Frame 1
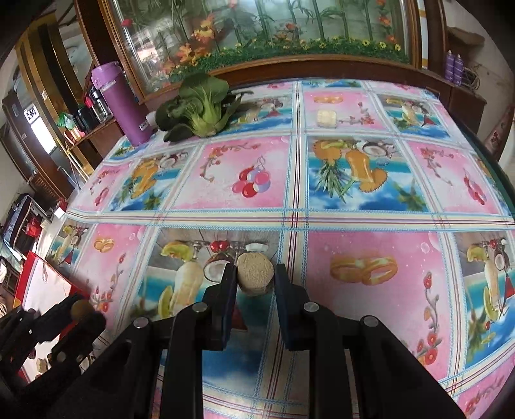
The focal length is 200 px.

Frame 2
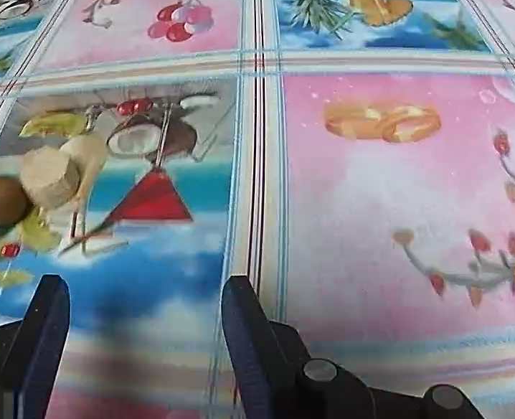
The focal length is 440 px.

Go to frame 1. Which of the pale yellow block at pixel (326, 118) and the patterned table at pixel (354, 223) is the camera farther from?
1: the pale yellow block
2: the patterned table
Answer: 1
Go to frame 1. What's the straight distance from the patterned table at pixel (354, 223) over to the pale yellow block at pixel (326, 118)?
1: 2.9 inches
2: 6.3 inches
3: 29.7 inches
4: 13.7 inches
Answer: 2
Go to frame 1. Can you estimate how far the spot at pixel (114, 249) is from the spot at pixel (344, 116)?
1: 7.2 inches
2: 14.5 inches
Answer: 2
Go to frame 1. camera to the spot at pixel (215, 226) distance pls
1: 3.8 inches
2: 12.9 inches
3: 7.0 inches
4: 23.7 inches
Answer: 3
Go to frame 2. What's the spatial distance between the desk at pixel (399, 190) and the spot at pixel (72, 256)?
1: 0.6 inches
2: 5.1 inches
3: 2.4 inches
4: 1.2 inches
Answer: 2
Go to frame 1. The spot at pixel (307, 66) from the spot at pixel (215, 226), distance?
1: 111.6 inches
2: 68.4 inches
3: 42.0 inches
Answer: 3
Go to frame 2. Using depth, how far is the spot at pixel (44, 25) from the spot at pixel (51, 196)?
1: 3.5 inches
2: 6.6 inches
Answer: 2
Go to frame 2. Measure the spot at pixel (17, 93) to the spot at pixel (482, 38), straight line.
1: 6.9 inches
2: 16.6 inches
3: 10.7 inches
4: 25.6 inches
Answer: 3
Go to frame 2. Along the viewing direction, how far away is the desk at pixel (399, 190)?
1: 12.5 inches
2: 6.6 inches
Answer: 2
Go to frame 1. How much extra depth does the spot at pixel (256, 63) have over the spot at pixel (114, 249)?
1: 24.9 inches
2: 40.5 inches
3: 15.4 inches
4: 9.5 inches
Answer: 1
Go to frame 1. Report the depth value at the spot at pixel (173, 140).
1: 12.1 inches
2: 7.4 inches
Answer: 1
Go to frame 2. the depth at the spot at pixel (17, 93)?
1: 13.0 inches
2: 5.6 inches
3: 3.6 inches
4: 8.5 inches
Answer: 4
